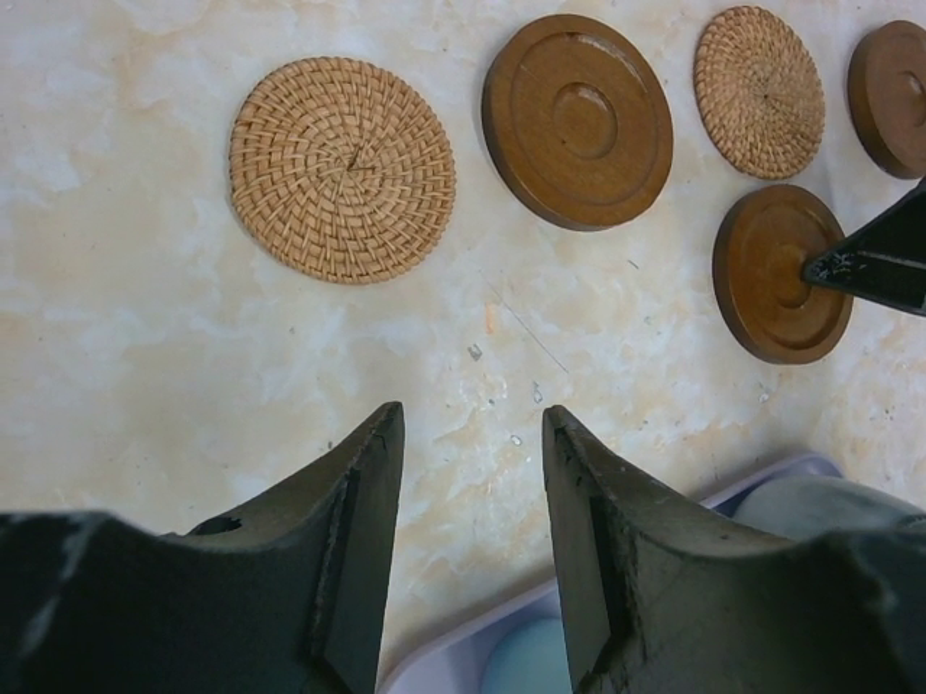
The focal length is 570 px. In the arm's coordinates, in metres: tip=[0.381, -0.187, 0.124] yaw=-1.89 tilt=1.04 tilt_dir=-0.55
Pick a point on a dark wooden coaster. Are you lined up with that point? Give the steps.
Dark wooden coaster: at (889, 58)
Spot straight below the gripper: (388, 420)
Offset right in the image ~ 0.340 m
Offset up in the image ~ 0.246 m
Image right, in the arm's axes = (cos(yaw), sin(yaw)) = (cos(-1.89), sin(-1.89)) = (-0.314, -0.949)
Image up, in the arm's axes = (-sin(yaw), cos(yaw)) = (0.949, -0.314)
Move = offset right * image right + offset up * image up = 0.340 * (-0.314, -0.949) + 0.246 * (0.949, -0.314) = (0.127, -0.400) m
Target = tip + move = (0.381, -0.187) + (0.127, -0.400) = (0.508, -0.587) m
Length of the move = sqrt(0.127**2 + (-0.400)**2) = 0.420 m
Lined up (within 0.02 m)? 0.420 >= 0.02, so no
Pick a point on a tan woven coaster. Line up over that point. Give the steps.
Tan woven coaster: at (342, 158)
Spot straight below the gripper: (388, 420)
Offset right in the image ~ -0.025 m
Offset up in the image ~ 0.112 m
Image right, in the arm's axes = (cos(yaw), sin(yaw)) = (cos(-1.89), sin(-1.89)) = (-0.314, -0.949)
Image up, in the arm's axes = (-sin(yaw), cos(yaw)) = (0.949, -0.314)
Move = offset right * image right + offset up * image up = -0.025 * (-0.314, -0.949) + 0.112 * (0.949, -0.314) = (0.114, -0.011) m
Target = tip + move = (0.381, -0.187) + (0.114, -0.011) = (0.495, -0.198) m
Length of the move = sqrt(0.114**2 + (-0.011)**2) = 0.115 m
Already lined up (within 0.02 m)? 0.115 >= 0.02, so no
